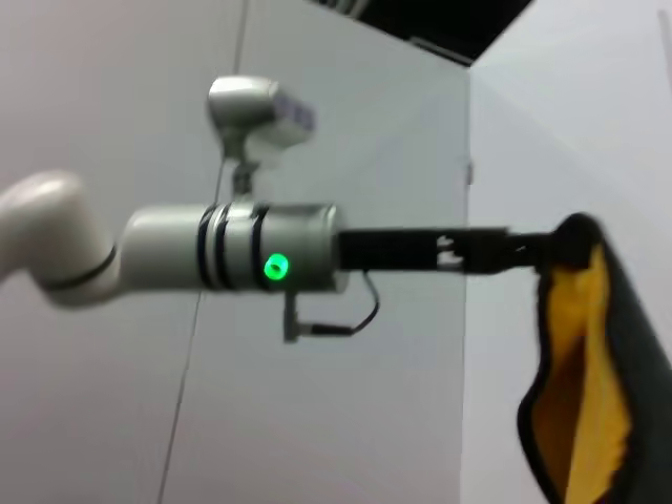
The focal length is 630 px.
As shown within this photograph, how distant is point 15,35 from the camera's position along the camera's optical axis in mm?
739

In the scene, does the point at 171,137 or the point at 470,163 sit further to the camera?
the point at 470,163

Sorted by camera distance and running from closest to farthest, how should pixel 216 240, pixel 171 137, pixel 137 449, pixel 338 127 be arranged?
pixel 216 240
pixel 137 449
pixel 171 137
pixel 338 127

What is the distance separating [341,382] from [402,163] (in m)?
0.35

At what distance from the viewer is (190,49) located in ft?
2.76

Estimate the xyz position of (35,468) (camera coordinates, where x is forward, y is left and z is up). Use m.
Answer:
(0.640, 0.307, -0.215)

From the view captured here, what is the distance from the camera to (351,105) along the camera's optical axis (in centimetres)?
94.5

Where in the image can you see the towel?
(582, 378)

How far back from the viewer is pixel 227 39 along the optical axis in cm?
87.2

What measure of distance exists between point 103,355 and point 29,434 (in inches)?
4.05

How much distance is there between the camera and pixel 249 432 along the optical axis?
2.459ft

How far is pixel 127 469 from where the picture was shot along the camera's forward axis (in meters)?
0.68

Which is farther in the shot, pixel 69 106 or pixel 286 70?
pixel 286 70

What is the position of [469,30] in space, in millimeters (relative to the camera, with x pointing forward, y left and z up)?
(2301, -455, 800)

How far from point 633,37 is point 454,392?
0.51m

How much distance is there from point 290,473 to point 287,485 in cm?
1.4

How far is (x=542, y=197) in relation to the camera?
0.86 meters

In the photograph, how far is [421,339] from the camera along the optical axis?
0.90m
